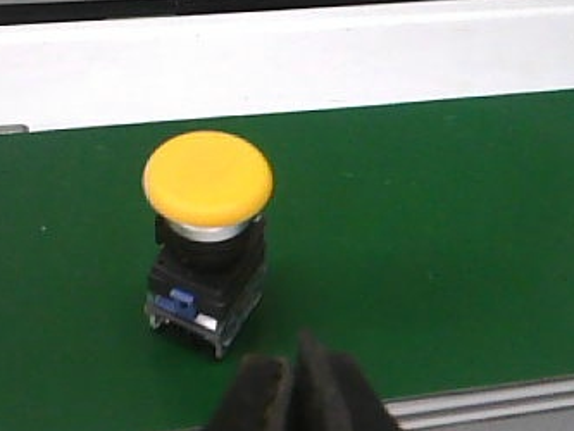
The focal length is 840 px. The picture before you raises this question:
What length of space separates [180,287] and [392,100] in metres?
0.26

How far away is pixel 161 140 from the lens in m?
0.36

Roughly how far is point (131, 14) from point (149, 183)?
318mm

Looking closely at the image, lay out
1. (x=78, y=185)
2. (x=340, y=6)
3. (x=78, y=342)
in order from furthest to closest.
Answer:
(x=340, y=6), (x=78, y=185), (x=78, y=342)

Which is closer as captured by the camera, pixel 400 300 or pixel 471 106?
pixel 400 300

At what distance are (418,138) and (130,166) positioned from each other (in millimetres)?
127

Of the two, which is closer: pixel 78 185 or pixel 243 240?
pixel 243 240

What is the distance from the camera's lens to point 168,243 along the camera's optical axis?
0.26 metres

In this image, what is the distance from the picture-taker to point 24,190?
340 millimetres

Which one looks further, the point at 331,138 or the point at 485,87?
the point at 485,87

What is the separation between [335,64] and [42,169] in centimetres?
22.4

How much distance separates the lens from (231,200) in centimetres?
24.1

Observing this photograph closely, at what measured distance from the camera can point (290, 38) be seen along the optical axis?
0.53 m

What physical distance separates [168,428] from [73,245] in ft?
0.28

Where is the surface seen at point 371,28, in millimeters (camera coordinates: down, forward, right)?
(-120, 541, 54)

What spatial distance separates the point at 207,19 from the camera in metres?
0.53

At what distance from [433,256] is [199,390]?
0.11m

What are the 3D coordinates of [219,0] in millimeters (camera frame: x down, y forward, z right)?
(-138, 542, -43)

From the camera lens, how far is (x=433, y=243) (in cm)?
33.6

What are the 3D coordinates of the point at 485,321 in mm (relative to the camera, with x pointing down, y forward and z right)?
(39, 313, 73)

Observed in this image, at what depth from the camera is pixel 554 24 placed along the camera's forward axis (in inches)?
21.86

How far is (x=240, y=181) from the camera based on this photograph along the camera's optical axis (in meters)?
0.24

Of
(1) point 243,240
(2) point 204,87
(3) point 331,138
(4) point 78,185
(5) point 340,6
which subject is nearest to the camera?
(1) point 243,240
